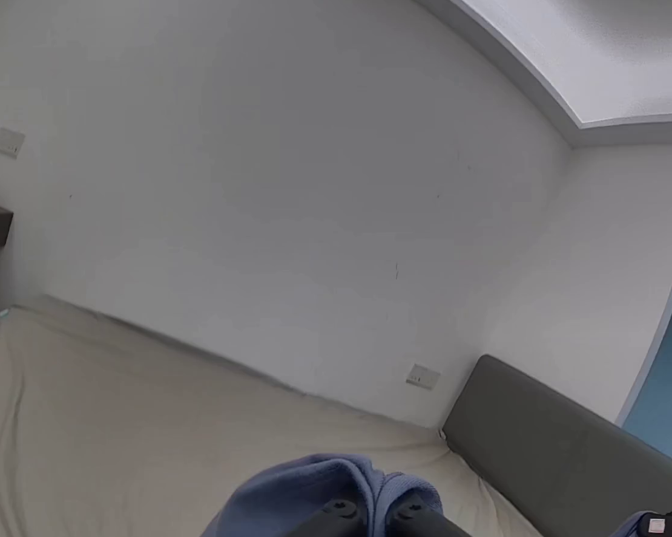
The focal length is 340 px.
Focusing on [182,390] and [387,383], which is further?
[387,383]

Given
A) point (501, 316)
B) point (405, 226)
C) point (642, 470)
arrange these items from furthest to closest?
point (501, 316) > point (405, 226) > point (642, 470)

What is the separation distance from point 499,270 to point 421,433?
36.13 inches

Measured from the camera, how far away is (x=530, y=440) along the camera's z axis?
110.2cm

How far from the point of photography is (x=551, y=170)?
166.6cm

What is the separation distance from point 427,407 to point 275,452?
3.318ft

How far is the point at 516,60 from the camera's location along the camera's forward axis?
1377 mm

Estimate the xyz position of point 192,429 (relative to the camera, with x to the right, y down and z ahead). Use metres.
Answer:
(-0.390, 0.402, 0.793)

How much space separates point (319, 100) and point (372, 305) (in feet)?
2.91

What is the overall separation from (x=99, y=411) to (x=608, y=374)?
1.68m

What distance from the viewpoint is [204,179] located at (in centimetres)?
123.0

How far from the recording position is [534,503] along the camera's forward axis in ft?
3.03

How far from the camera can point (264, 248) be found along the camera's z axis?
1320mm

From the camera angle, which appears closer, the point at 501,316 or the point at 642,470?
the point at 642,470

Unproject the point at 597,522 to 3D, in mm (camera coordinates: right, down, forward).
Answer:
(846, 792, 670)

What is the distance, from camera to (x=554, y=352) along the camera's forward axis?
129.0cm

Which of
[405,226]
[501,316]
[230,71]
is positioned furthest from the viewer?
[501,316]

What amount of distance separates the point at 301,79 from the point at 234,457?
133.5 cm

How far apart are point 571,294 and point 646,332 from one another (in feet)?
1.43

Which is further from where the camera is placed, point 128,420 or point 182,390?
point 182,390

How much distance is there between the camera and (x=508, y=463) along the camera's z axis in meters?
1.13

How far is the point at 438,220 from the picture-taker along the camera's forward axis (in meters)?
1.51

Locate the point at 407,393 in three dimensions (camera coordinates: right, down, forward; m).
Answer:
(0.346, 0.607, 1.566)
